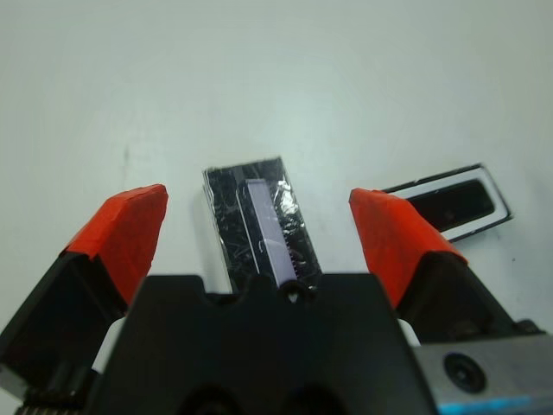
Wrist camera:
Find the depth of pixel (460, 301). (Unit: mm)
Looks like 66 mm.
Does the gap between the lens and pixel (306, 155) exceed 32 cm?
no
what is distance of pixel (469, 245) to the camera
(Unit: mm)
Somewhere near 211 mm.
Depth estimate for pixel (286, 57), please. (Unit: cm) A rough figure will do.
About 24 cm.
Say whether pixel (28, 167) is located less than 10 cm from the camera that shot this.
no
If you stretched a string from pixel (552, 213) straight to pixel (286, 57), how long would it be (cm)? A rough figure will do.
It comes to 29 cm.
